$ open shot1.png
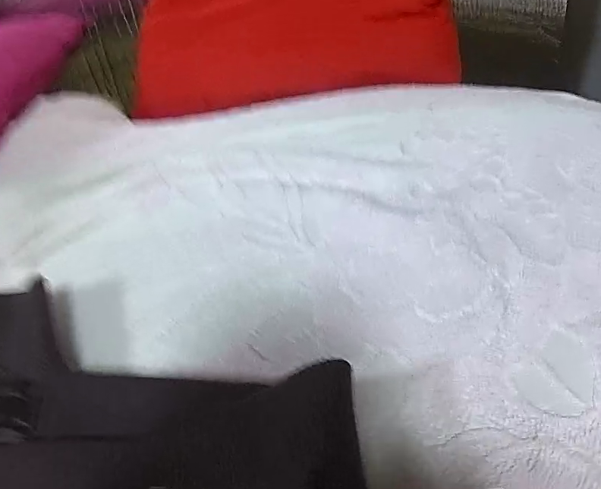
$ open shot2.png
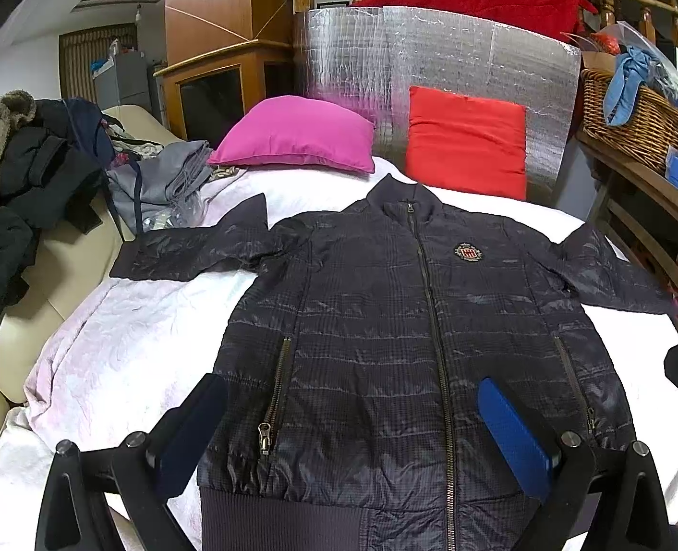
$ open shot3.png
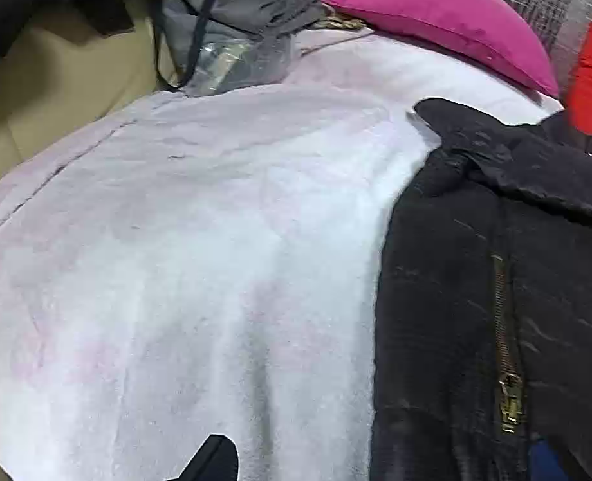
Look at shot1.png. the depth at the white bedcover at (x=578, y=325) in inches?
8.5 inches.
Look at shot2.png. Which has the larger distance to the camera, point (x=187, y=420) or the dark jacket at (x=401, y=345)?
The dark jacket at (x=401, y=345).
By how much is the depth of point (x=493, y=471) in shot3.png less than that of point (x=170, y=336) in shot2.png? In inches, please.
9.1 inches.
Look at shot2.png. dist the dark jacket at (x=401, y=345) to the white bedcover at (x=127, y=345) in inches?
15.6 inches.
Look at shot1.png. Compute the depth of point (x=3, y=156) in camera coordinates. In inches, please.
16.7 inches.
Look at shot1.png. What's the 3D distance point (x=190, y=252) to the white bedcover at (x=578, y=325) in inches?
10.0 inches.
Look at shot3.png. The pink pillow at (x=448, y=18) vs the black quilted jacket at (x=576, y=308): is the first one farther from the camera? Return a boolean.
True
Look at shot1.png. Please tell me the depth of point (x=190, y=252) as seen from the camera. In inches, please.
12.8 inches.
